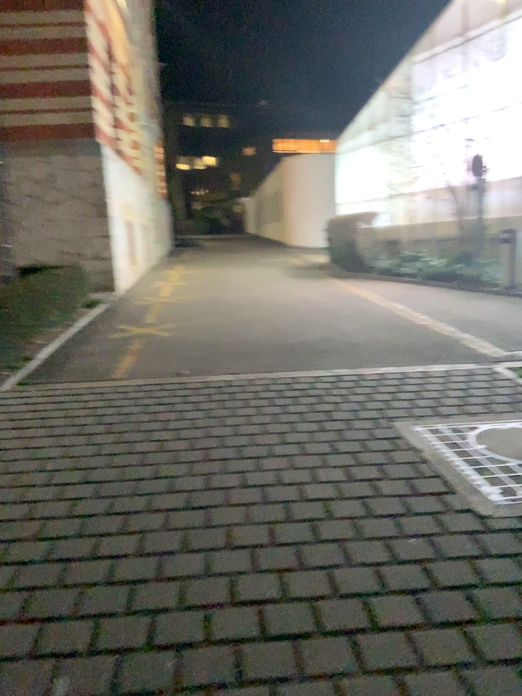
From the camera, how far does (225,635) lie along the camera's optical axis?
2.12 m

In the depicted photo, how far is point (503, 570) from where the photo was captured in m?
2.48

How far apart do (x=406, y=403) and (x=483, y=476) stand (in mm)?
1361

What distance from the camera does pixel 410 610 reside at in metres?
2.24

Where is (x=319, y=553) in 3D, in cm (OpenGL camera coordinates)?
(25, -89, -263)

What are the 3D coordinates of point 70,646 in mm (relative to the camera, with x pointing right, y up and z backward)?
(-652, -1020, -2079)

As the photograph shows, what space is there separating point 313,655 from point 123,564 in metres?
0.94

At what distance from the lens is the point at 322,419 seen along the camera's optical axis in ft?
14.2

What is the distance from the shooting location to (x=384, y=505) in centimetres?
305

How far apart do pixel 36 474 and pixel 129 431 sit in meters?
0.79

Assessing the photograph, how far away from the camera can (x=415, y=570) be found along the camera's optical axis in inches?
97.9

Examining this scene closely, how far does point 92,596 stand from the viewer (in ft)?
7.73

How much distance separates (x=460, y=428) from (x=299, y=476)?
4.28 ft

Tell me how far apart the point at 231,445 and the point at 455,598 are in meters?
1.86

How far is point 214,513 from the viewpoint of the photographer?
3006 mm

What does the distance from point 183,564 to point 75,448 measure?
5.21 ft

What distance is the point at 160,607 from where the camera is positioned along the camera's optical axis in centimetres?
228

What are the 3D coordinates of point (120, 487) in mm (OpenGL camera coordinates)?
(-764, -765, -3306)
